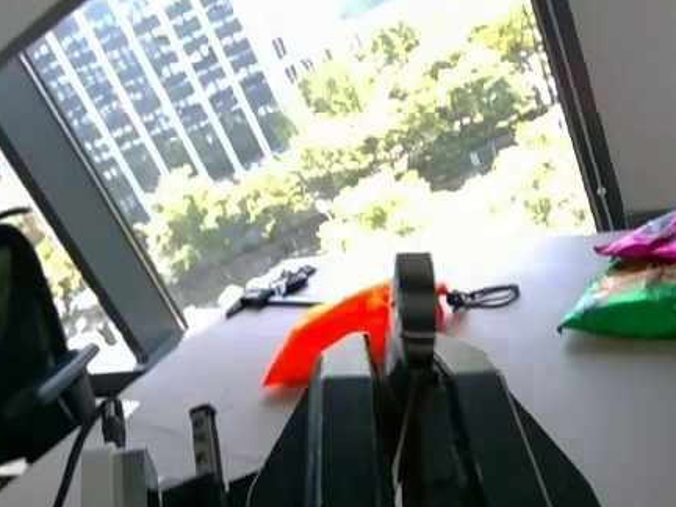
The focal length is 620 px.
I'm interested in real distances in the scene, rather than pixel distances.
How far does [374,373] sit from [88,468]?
0.259m

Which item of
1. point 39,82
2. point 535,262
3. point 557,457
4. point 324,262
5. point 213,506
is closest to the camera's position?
point 557,457

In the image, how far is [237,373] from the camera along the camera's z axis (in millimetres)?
746

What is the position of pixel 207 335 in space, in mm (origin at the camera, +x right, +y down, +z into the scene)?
(-186, 121, 894)

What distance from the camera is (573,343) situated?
521 mm

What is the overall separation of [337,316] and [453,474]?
571 mm

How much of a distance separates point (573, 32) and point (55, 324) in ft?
3.156

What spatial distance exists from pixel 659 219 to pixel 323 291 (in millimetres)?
426

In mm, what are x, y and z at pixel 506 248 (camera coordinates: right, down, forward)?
(195, -4, 724)

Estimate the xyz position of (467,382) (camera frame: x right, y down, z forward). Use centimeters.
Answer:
(1.6, 1.6, 7.6)

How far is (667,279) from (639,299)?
1.17 inches

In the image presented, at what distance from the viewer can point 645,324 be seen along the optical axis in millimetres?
481

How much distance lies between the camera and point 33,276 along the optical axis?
3.646 feet

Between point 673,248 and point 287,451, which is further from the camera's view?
point 673,248

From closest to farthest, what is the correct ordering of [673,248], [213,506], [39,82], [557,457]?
[557,457] < [213,506] < [673,248] < [39,82]

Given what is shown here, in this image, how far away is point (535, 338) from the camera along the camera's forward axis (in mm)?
549

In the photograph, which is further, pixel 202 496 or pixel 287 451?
pixel 202 496

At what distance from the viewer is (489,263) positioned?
2.325 feet

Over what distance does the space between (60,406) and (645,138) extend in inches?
37.57

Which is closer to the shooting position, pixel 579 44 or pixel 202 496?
pixel 202 496

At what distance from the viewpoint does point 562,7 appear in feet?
2.445

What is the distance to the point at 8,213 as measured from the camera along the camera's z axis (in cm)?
114.9

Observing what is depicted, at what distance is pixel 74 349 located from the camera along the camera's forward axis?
1.088 metres
